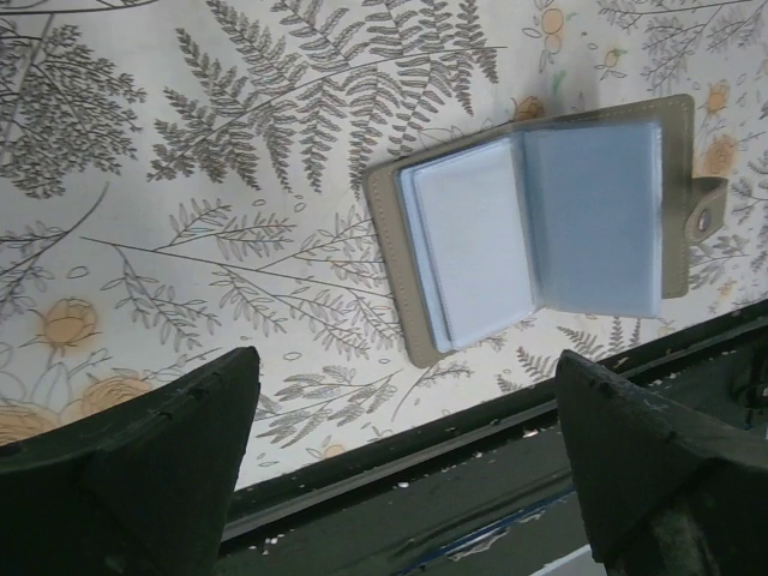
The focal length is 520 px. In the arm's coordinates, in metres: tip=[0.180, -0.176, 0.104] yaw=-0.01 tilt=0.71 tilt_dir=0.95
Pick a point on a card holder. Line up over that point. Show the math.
Card holder: pixel (504, 216)
Spot straight below the gripper: (311, 278)
Offset right in the picture ≈ 0.093 m
Offset up in the picture ≈ 0.024 m
Picture right, in the arm's axes = (cos(yaw), sin(yaw)) = (cos(-0.01), sin(-0.01)) = (1.000, -0.010)
Picture up, in the arm's axes = (-sin(yaw), cos(yaw)) = (0.010, 1.000)
Move = offset right * picture right + offset up * picture up = 0.093 * (1.000, -0.010) + 0.024 * (0.010, 1.000) = (0.093, 0.023) m
Goal = tip + move = (0.180, -0.176) + (0.093, 0.023) = (0.273, -0.153) m
Length of the move = sqrt(0.093^2 + 0.023^2) = 0.096 m
Lined up to begin with (within 0.02 m)? 0.096 >= 0.02, so no
